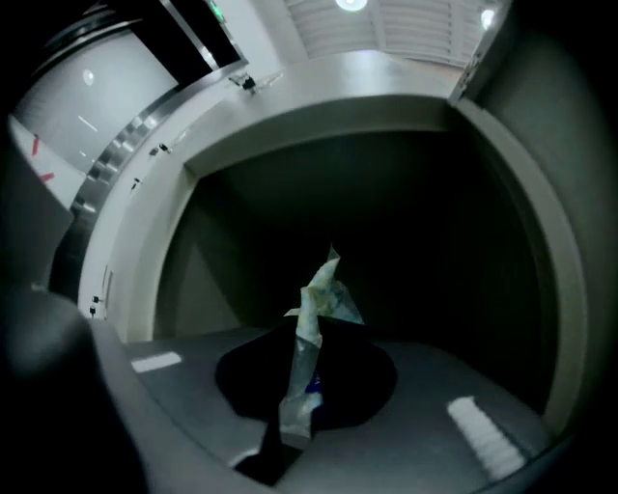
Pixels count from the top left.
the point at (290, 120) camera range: 8 cm.
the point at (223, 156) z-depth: 11 cm.
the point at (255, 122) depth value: 9 cm.
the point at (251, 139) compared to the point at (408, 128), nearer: The point at (408, 128).
